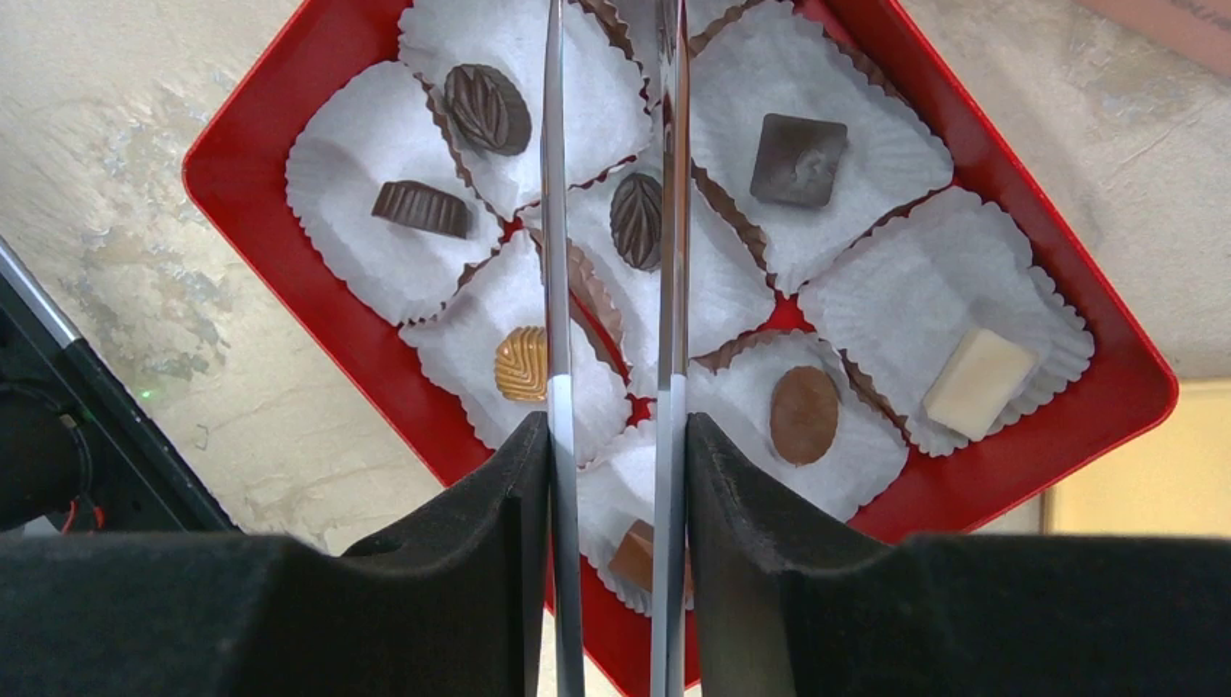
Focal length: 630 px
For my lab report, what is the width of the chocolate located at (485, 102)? 1.0 in
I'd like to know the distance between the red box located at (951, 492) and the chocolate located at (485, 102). 8.3 in
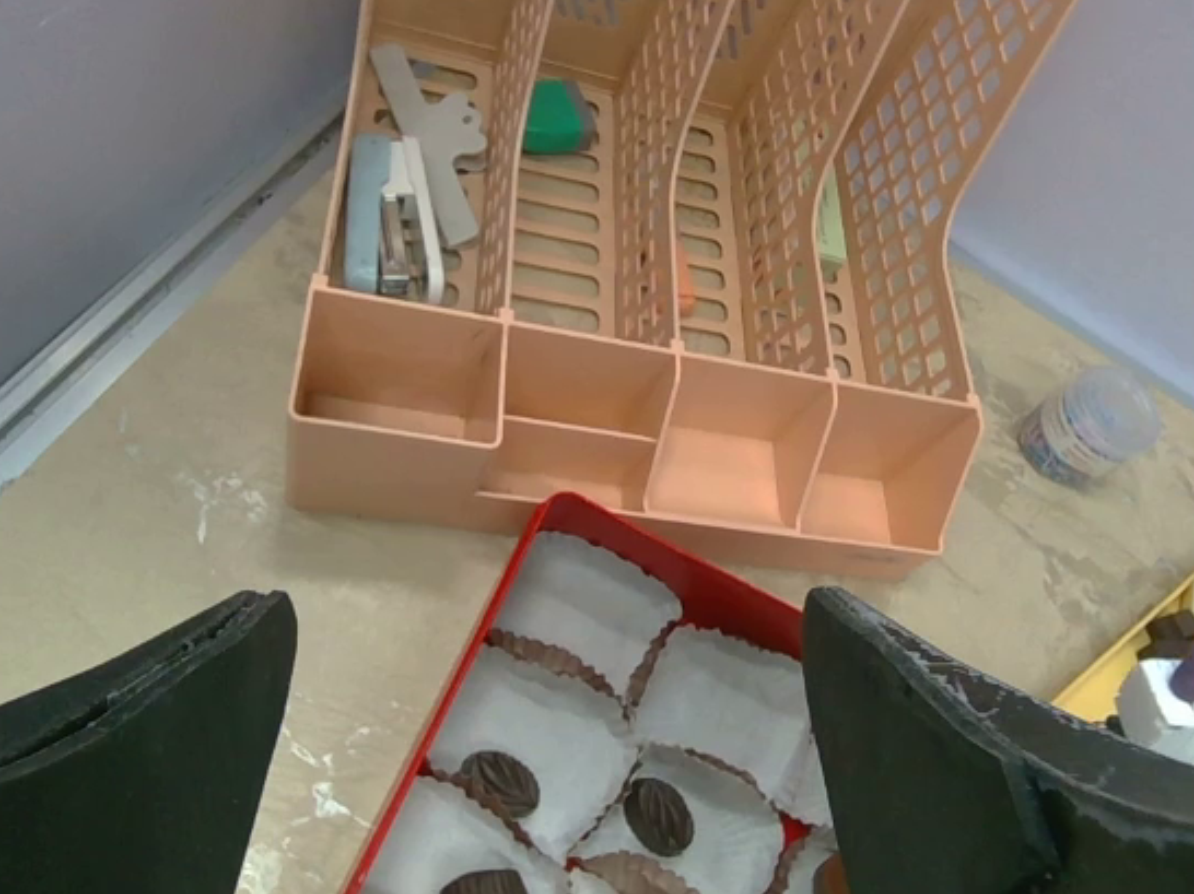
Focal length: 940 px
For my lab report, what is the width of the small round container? 2.1 in
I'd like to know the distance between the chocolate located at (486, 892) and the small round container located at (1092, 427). 16.8 in
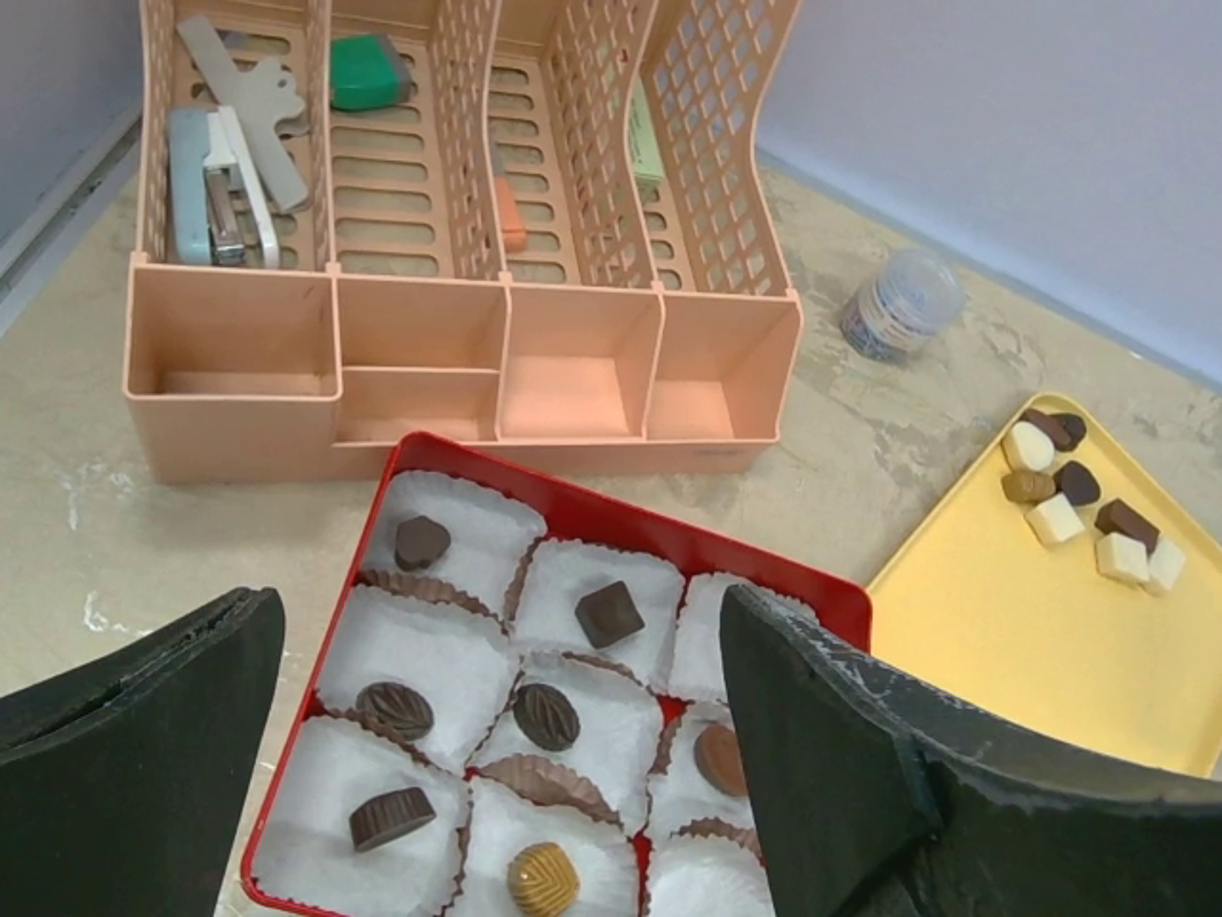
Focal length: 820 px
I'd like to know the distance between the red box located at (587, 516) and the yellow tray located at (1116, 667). 14.5 in
